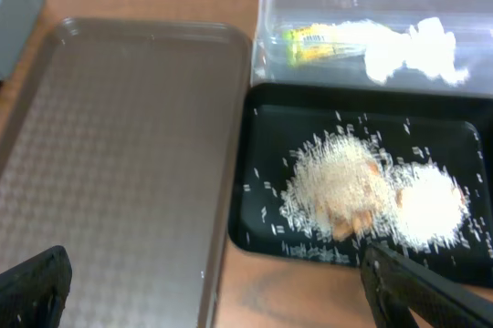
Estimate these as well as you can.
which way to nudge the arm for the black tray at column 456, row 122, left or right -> right
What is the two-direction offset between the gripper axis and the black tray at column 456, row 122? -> right: 10.8 in and down: 1.0 in
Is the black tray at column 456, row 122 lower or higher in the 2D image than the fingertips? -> higher
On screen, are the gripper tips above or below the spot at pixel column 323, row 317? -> above
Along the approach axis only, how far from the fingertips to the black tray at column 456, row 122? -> 9.7 in
